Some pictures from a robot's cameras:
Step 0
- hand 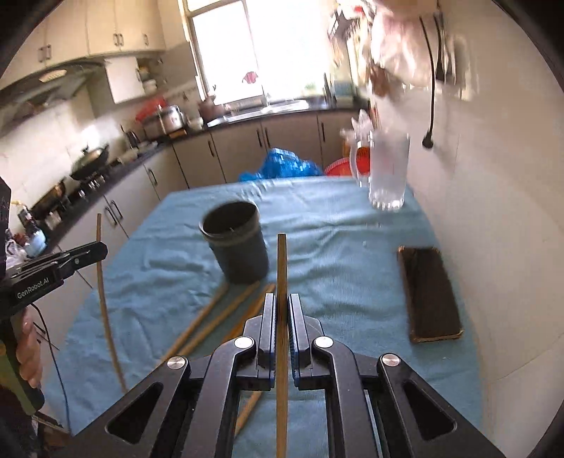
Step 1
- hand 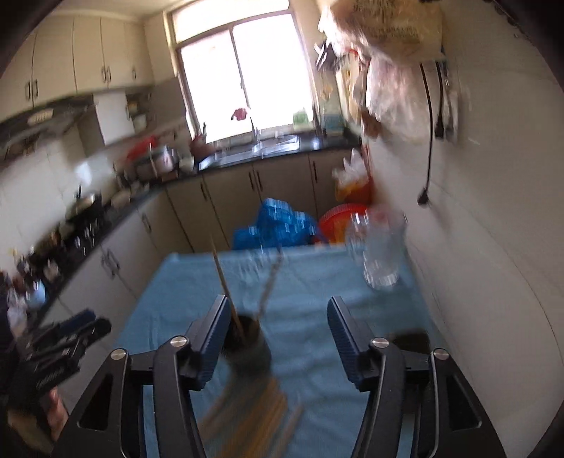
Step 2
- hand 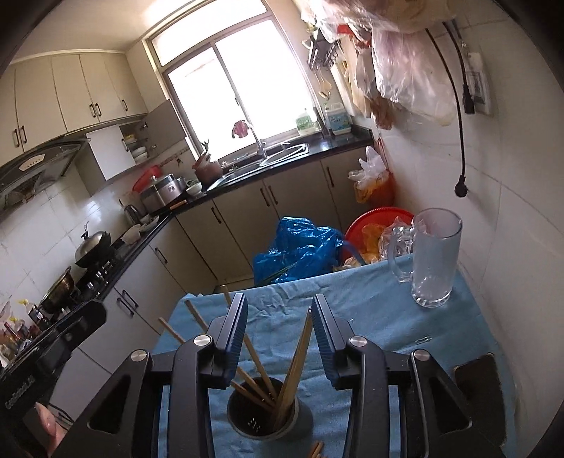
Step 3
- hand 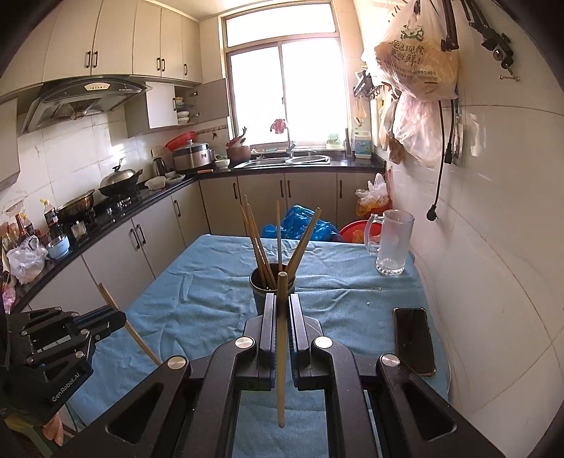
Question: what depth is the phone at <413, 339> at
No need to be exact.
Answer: around 323 mm

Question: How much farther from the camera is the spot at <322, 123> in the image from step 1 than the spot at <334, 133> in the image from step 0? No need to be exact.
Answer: 265 mm

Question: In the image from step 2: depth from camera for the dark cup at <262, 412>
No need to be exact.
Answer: around 219 mm

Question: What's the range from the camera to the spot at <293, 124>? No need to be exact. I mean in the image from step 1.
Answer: around 1684 mm

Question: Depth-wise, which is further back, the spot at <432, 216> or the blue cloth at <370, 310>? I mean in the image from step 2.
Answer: the blue cloth at <370, 310>

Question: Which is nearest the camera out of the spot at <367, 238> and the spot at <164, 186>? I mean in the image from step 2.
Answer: the spot at <367, 238>

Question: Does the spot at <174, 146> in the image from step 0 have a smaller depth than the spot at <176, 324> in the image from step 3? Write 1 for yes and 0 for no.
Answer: 0

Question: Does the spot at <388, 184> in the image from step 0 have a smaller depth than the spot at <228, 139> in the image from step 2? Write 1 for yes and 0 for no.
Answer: 1

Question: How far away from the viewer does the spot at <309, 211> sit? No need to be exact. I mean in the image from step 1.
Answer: around 1522 mm

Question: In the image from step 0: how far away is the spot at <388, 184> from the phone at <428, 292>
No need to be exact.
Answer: around 232 mm

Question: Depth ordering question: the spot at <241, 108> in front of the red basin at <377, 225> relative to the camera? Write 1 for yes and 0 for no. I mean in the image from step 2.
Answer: 0

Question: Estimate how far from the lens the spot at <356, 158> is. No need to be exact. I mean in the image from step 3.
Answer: around 1658 mm

